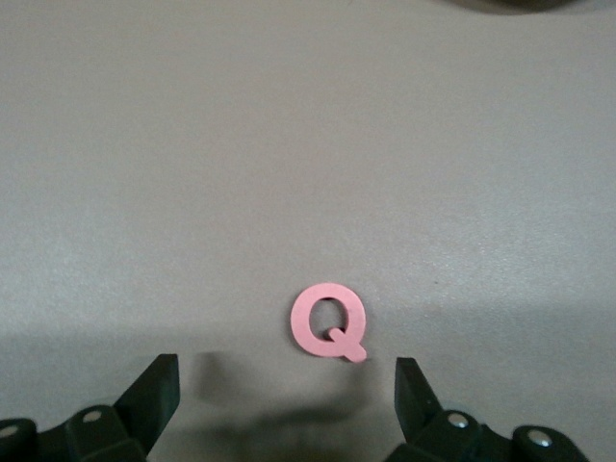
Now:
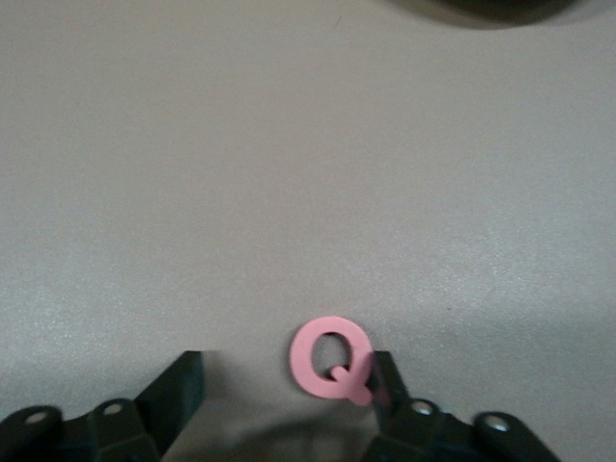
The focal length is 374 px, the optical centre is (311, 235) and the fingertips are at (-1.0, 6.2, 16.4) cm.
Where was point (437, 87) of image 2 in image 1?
[444, 69]
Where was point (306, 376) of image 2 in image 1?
[304, 337]
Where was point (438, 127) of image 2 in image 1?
[442, 109]
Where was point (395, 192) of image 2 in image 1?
[394, 169]
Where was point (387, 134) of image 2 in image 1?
[392, 113]
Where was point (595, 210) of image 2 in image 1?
[584, 200]
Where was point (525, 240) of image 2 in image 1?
[514, 223]
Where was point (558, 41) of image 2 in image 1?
[568, 31]
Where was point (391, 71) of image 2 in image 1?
[401, 51]
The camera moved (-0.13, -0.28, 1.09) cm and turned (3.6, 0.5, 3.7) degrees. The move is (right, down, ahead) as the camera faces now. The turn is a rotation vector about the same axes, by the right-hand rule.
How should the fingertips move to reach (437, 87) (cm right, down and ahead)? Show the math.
In image 1: (444, 69)
Lens distortion: small, but the parallax is too slight for a reliable depth
Depth by eye ≈ 19.5 cm
Right of the camera = (x - centre x) · depth / focal length = (437 - 311) · 19.5 / 374 = 6.6 cm
Down from the camera = (y - centre y) · depth / focal length = (87 - 235) · 19.5 / 374 = -7.7 cm
From the fingertips = (right, down, depth) - fingertips = (6.6, -7.7, 19.5) - (-1.0, 6.2, 16.4) = (7.6, -13.9, 3.1) cm
Between the fingers? no
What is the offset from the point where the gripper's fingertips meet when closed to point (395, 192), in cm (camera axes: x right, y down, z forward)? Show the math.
In image 1: (394, 169)
Lens distortion: small
Corrected for the turn = (394, 169) rotated by (-3.6, -0.5, -3.7) degrees = (386, 188)
Shift in x = 386 - 395 = -9 px, too small to triangulate
Depth by eye ≈ 17.7 cm
Right of the camera = (x - centre x) · depth / focal length = (395 - 311) · 17.7 / 374 = 4.0 cm
Down from the camera = (y - centre y) · depth / focal length = (192 - 235) · 17.7 / 374 = -2.0 cm
From the fingertips = (right, down, depth) - fingertips = (4.0, -2.0, 17.7) - (-1.0, 6.2, 16.4) = (5.0, -8.2, 1.3) cm
Between the fingers? no
